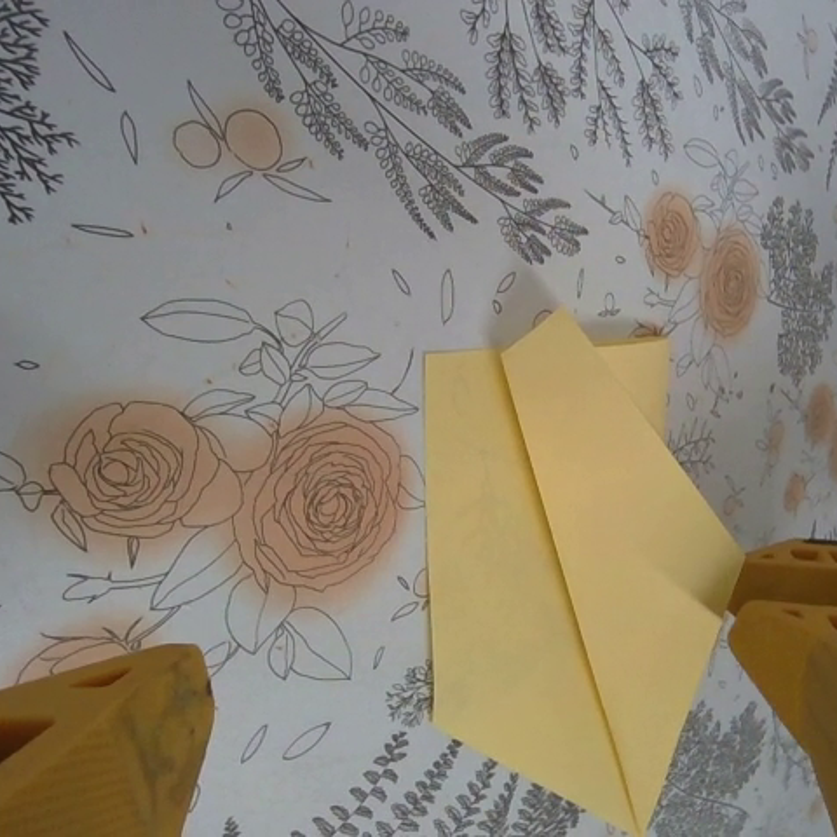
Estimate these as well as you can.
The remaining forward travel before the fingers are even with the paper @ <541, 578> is 9.8 cm.
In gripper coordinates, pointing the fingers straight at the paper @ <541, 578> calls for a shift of 1.3 cm right and 6.1 cm down.
